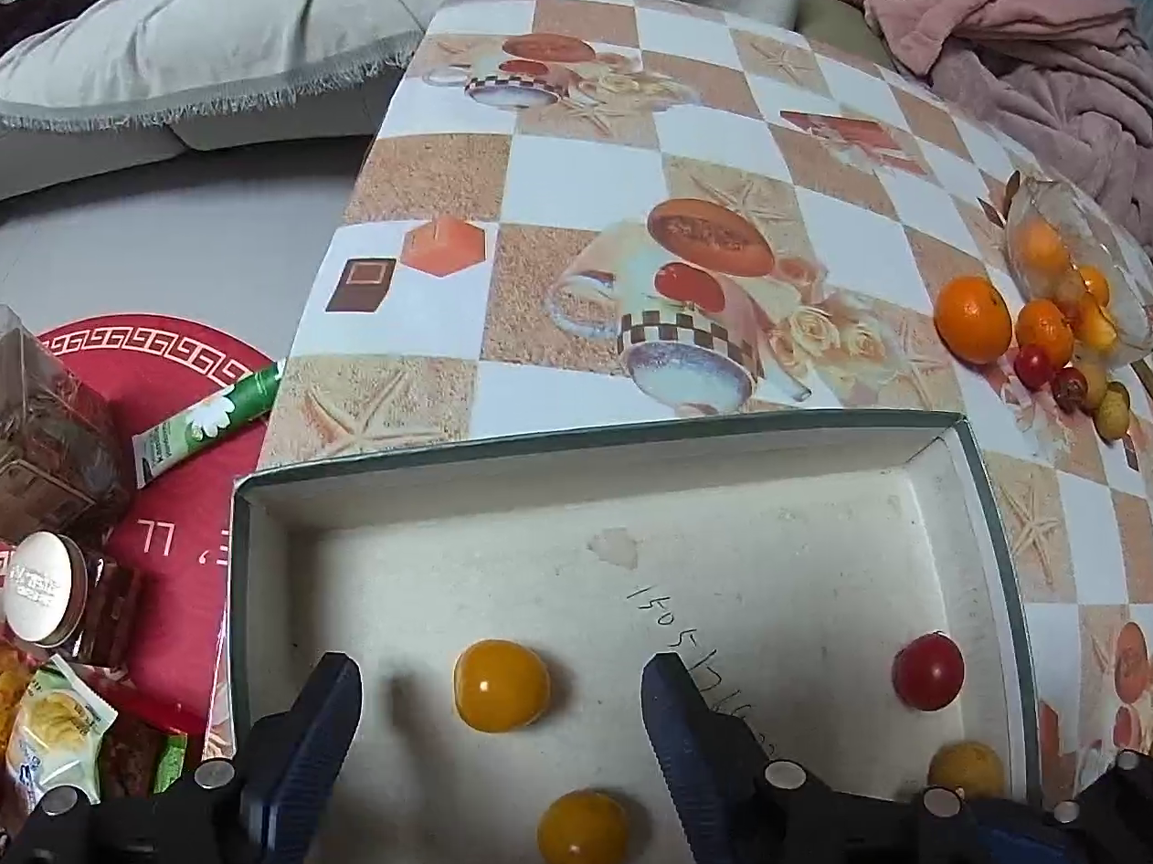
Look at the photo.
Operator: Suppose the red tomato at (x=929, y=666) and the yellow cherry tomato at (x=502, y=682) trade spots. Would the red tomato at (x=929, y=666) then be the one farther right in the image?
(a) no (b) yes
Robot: a
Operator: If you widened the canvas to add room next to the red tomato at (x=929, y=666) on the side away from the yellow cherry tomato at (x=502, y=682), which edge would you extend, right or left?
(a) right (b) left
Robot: a
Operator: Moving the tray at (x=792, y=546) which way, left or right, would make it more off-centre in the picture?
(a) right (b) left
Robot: a
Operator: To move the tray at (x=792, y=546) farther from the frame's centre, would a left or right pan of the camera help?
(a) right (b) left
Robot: b
